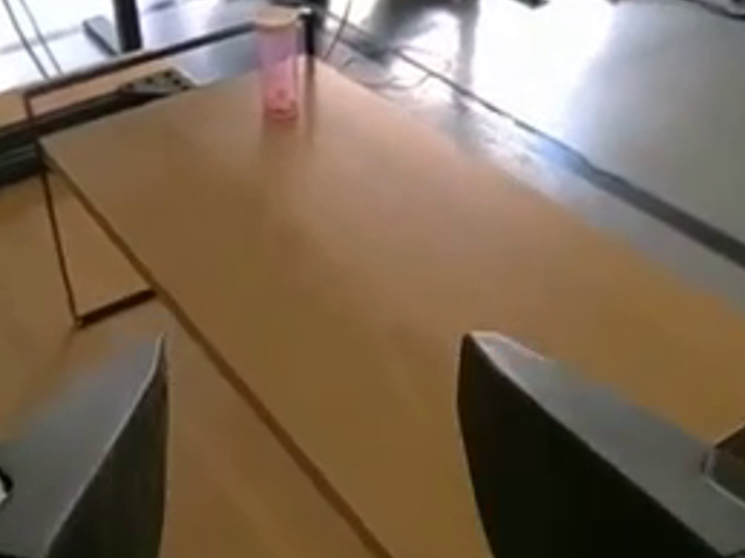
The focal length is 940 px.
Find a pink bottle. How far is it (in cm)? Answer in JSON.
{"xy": [274, 104], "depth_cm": 58.3}
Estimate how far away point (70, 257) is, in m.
0.724
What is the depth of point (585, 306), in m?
0.418
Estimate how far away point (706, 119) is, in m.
2.511
